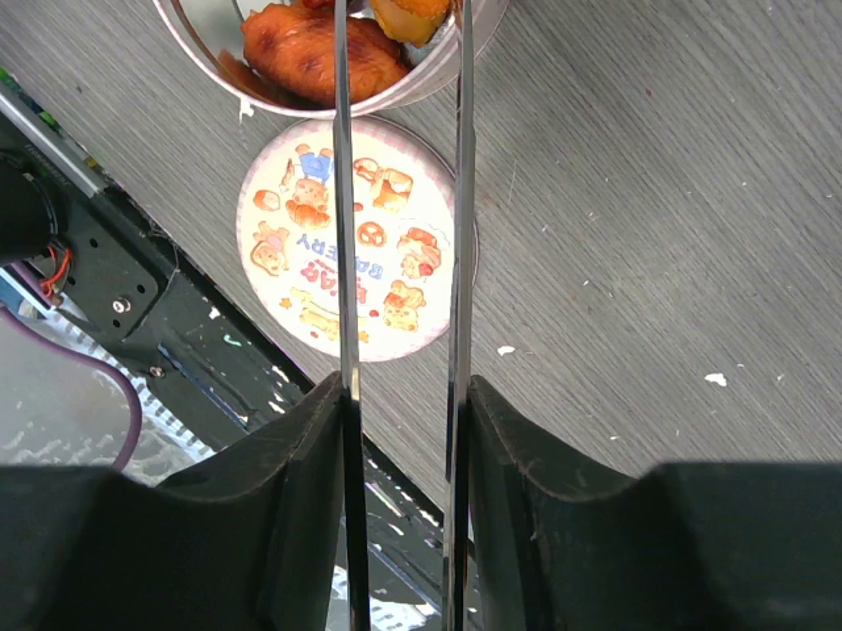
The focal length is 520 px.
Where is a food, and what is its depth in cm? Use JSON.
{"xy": [408, 26], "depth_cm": 20.9}
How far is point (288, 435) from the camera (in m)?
0.10
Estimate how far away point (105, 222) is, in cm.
32.0
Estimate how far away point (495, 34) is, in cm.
22.2
